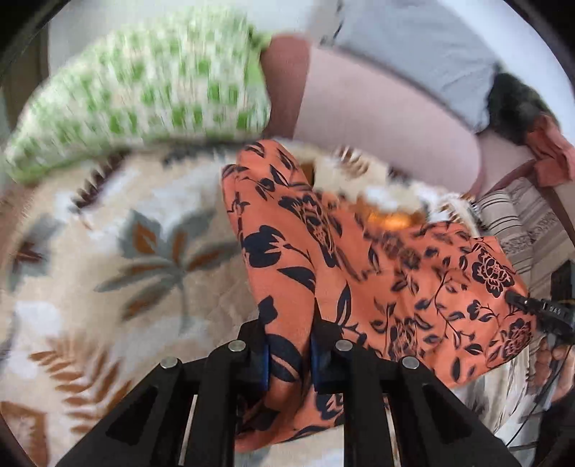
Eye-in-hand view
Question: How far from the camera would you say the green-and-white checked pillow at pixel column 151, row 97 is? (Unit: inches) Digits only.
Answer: 8.2

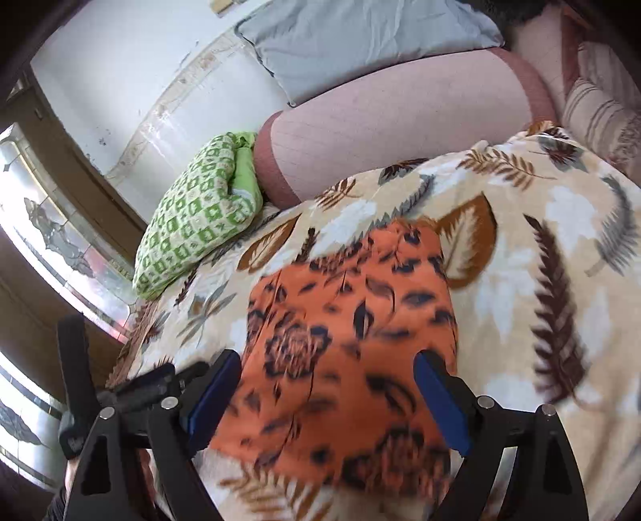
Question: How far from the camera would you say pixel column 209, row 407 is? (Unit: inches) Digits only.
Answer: 2.9

